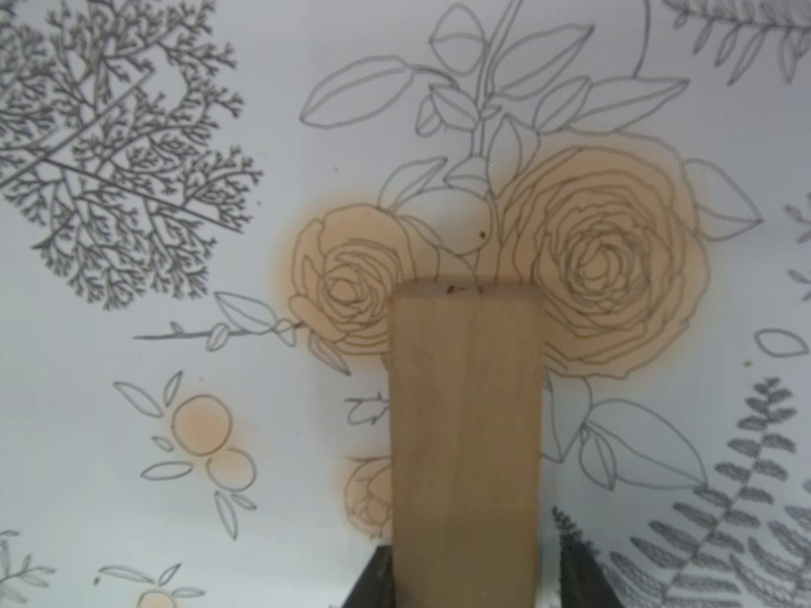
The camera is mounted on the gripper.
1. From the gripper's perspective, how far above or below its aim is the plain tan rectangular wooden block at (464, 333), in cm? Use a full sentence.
In the wrist camera image, the vertical offset of the plain tan rectangular wooden block at (464, 333) from the gripper's pointing line is 4.9 centimeters up.
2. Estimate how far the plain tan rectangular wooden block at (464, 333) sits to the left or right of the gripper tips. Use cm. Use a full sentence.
Seen from the wrist camera, the plain tan rectangular wooden block at (464, 333) is offset from the fingertips by 0.2 centimeters left.
